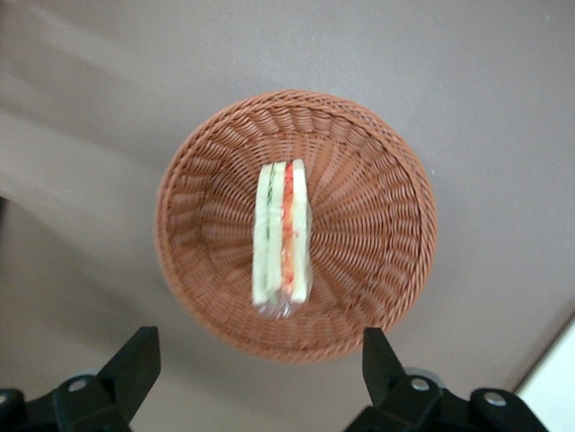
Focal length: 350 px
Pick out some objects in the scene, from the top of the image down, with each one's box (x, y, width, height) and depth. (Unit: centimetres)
- brown wicker basket: [156, 90, 280, 272], 39.8 cm
- wrapped sandwich: [252, 159, 60, 159], 30.6 cm

